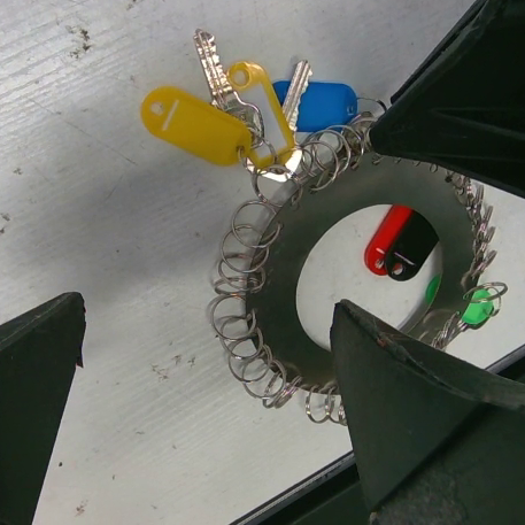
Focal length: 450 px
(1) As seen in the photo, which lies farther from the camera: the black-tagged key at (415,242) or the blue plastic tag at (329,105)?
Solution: The black-tagged key.
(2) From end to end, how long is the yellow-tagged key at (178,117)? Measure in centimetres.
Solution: 5.0 cm.
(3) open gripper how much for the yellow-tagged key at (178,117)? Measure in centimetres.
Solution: 2.1 cm.
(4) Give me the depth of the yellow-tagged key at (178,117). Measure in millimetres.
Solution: 188 mm.
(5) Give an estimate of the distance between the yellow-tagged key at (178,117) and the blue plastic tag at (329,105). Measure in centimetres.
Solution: 7.0 cm.
